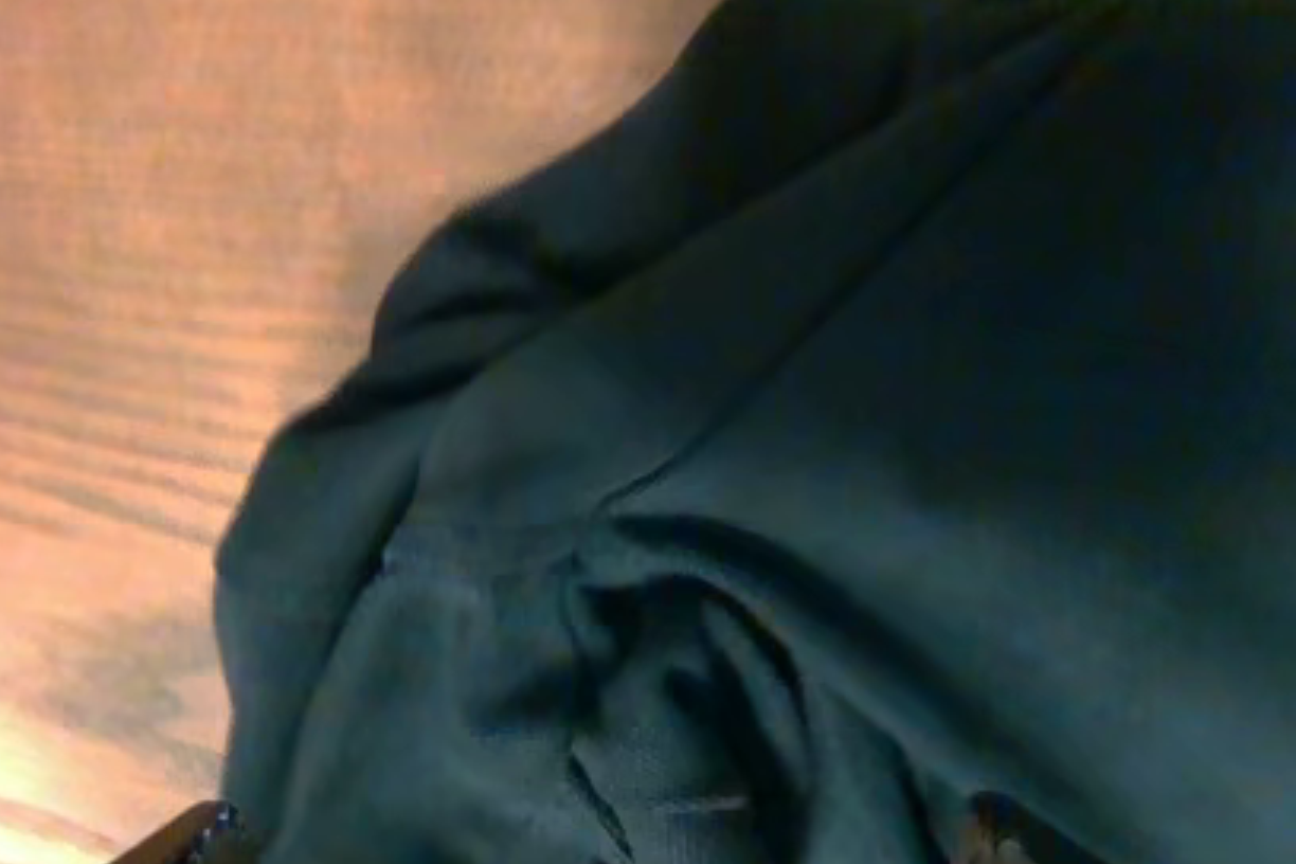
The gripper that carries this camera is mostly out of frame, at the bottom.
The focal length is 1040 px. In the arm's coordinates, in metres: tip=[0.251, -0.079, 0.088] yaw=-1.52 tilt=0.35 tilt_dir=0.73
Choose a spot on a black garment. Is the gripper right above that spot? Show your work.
Black garment: pixel (948, 439)
Going straight down, the gripper lands at: (694, 580)
Offset right in the picture ~ 0.042 m
Offset up in the picture ~ 0.027 m
Picture right, in the arm's axes = (cos(yaw), sin(yaw)) = (cos(-1.52), sin(-1.52)) = (0.051, -0.999)
Picture up, in the arm's axes = (-sin(yaw), cos(yaw)) = (0.999, 0.051)
Move = offset right * picture right + offset up * picture up = 0.042 * (0.051, -0.999) + 0.027 * (0.999, 0.051) = (0.029, -0.041) m
Target = tip + move = (0.251, -0.079) + (0.029, -0.041) = (0.280, -0.120) m
Distance to move = sqrt(0.029**2 + (-0.041)**2) = 0.050 m
Lined up (within 0.02 m)? 0.050 >= 0.02, so no
